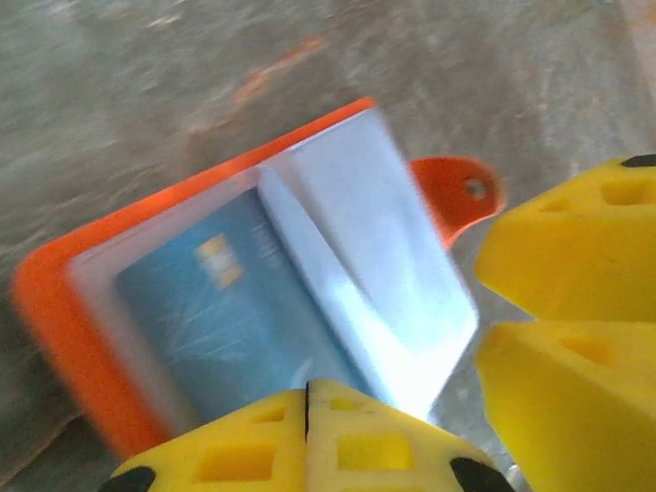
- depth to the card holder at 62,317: 78 millimeters.
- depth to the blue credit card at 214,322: 96 millimeters.
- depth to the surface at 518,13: 316 millimeters.
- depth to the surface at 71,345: 79 millimeters.
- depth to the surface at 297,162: 138 millimeters.
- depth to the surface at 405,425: 74 millimeters.
